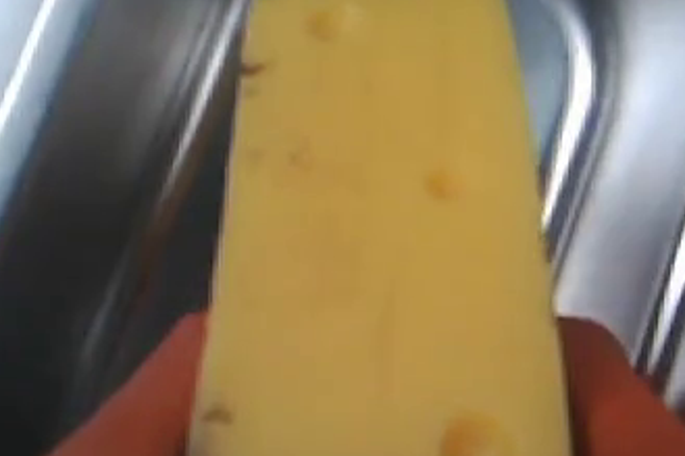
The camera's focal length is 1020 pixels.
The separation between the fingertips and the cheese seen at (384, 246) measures 2.7 centimeters.
